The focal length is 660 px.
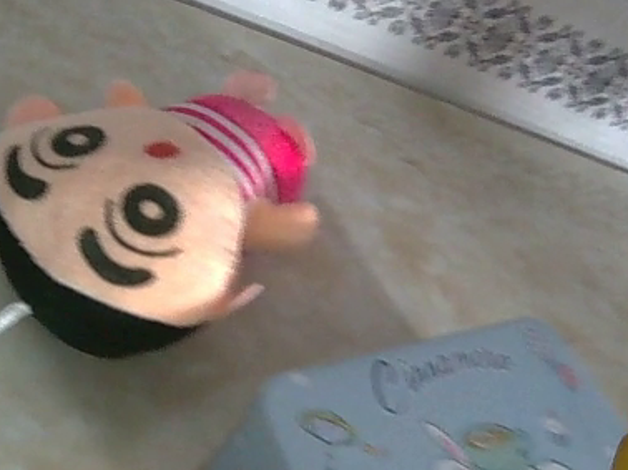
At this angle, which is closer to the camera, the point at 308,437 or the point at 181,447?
the point at 308,437

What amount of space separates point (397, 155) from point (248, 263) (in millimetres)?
198

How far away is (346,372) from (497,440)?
6.9 centimetres

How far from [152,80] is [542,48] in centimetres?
36.5

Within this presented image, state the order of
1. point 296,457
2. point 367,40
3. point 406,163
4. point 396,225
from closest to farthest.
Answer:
point 296,457, point 396,225, point 406,163, point 367,40

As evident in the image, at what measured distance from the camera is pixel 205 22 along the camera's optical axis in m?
0.52

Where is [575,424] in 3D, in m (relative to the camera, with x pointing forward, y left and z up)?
(0.293, -0.115, -0.083)

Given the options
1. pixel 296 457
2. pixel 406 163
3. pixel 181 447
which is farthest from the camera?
pixel 406 163

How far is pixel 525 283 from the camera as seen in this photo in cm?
48.5

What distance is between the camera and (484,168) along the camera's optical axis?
0.57 metres

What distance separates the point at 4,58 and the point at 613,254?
0.50 m

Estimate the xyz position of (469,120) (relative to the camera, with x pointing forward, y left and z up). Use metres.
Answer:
(0.617, -0.145, 0.107)

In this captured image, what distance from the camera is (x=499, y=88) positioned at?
634mm

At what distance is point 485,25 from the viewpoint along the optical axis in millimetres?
584

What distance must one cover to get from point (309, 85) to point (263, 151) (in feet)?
0.69

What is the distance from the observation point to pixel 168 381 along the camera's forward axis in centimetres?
30.0

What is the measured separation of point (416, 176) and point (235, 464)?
316 millimetres

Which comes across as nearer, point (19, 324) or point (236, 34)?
point (19, 324)

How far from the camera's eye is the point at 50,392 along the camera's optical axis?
27.0cm

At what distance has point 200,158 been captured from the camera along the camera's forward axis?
0.27 metres

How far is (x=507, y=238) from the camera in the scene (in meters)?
0.51

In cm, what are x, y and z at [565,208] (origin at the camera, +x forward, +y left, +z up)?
(59.0, -22.2, 2.4)

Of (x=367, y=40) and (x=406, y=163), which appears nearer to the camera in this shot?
(x=406, y=163)
